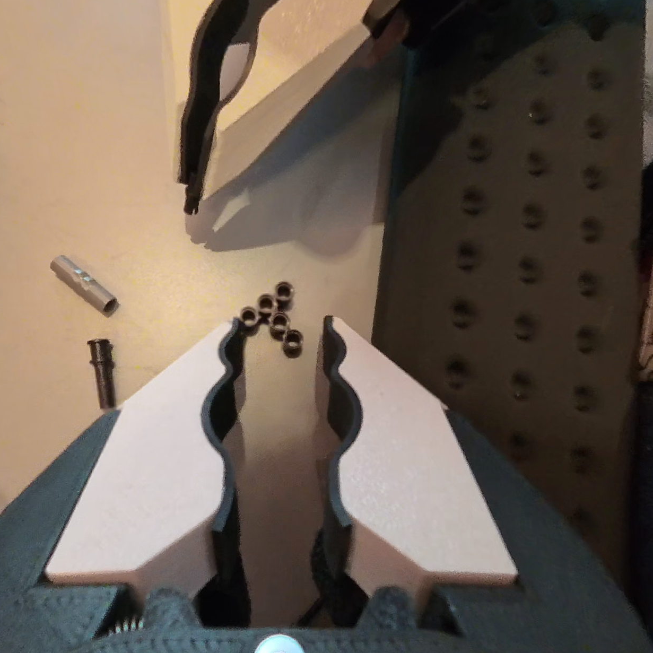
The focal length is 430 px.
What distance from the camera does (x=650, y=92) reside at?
1.657m

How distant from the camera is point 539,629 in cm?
5.5

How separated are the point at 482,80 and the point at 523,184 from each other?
0.145 feet

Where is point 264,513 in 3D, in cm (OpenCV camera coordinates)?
(-2.3, 6.7, 14.5)

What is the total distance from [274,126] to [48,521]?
112mm

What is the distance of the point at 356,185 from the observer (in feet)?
0.603

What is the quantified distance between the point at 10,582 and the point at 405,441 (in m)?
0.070

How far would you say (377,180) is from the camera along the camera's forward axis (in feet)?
0.612

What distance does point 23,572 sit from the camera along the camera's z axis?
0.179 feet

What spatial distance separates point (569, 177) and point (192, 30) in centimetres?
14.4

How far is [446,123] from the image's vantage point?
0.177 m

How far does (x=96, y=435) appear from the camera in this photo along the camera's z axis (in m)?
0.080

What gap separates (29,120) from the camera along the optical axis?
0.520 feet

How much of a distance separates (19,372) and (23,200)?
64 millimetres

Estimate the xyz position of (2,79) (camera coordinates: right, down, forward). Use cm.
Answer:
(-12.4, -9.2, 16.0)

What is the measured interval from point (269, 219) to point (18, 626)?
0.485 ft

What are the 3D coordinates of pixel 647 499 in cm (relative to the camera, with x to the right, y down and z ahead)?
(10.5, 5.9, 14.8)

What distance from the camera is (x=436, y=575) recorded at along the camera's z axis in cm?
6.1
